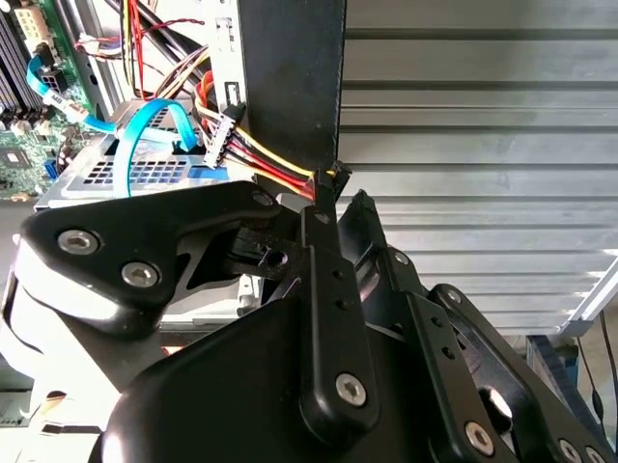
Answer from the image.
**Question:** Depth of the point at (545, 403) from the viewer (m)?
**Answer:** 0.090 metres

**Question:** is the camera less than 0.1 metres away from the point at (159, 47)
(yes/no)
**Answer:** no

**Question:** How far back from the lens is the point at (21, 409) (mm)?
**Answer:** 2069 millimetres

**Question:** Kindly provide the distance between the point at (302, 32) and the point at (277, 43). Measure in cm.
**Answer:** 0.9 centimetres

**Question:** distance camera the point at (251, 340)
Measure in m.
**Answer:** 0.073 metres

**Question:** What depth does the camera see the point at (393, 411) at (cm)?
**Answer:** 7.4 centimetres

